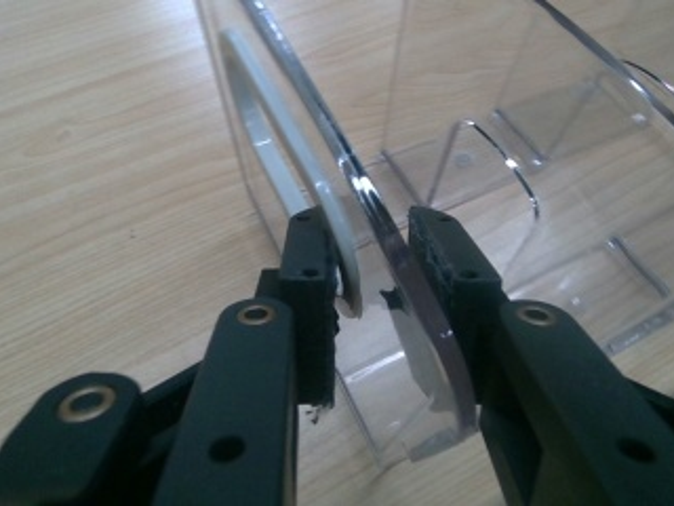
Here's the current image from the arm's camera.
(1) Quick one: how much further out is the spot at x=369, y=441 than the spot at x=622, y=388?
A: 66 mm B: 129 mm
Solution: B: 129 mm
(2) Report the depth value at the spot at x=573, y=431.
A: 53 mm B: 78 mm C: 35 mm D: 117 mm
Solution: A: 53 mm
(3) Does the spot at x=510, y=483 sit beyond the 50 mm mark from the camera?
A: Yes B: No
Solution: A: Yes
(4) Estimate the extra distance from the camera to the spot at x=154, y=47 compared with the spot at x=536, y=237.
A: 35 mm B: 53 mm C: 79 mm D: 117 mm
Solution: C: 79 mm
